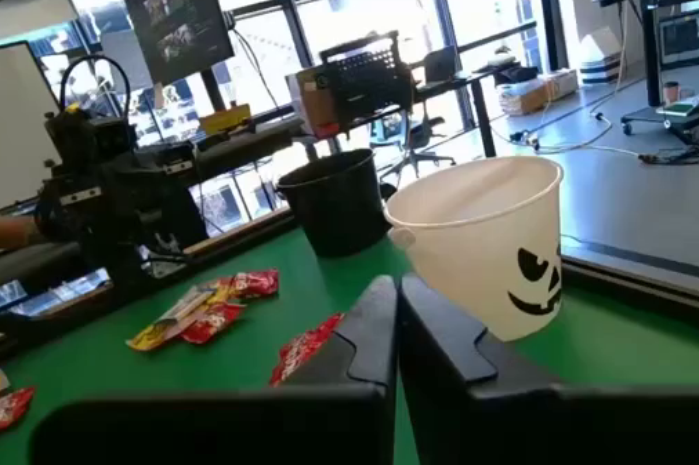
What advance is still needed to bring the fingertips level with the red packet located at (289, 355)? Along the tool axis, the red packet located at (289, 355) sits beyond the tool tip by 24.6 cm.
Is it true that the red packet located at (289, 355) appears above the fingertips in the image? No.
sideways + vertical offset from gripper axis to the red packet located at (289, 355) The alignment correction needed for the red packet located at (289, 355) in gripper coordinates is 7.4 cm left and 20.7 cm down.
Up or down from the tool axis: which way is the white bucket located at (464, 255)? To aim directly at the white bucket located at (464, 255), the end effector must shift, in its own frame, down.
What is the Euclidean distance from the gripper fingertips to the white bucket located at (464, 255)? Distance from the claw tips to the white bucket located at (464, 255) is estimated at 22.9 cm.
